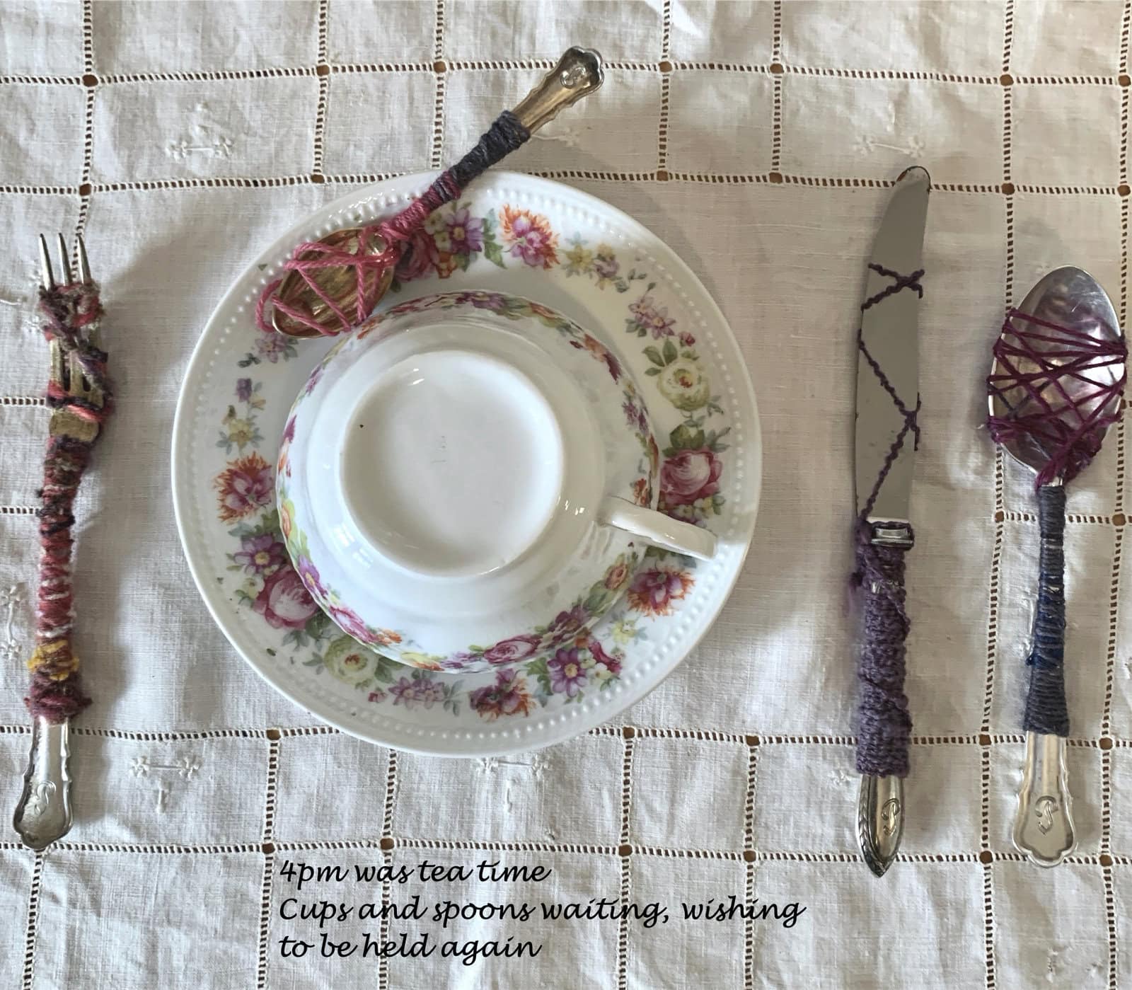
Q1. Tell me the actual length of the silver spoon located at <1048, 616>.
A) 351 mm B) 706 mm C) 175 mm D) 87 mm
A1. C

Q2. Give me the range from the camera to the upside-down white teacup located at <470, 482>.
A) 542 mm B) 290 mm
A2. B

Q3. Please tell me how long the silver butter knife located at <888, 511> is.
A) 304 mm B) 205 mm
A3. B

